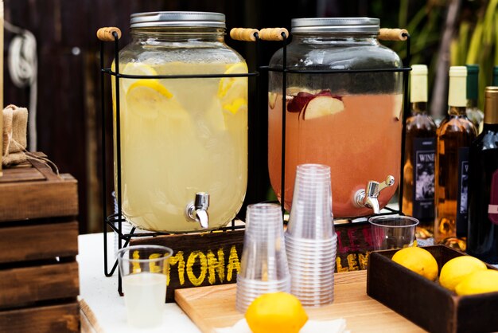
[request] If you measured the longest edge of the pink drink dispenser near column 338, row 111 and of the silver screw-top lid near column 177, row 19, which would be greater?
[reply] The pink drink dispenser
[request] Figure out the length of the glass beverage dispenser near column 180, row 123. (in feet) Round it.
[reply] 1 foot
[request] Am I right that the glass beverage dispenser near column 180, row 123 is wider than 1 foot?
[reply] No
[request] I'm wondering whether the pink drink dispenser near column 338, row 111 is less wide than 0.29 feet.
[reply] No
